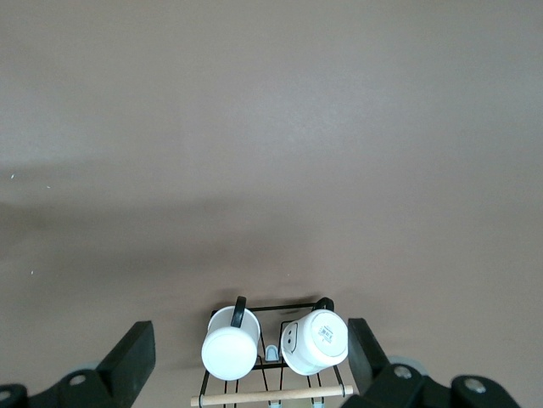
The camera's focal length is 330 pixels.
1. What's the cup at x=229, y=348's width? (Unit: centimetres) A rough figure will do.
Something like 8 cm.
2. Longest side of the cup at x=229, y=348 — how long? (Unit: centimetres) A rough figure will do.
It's 13 cm long.
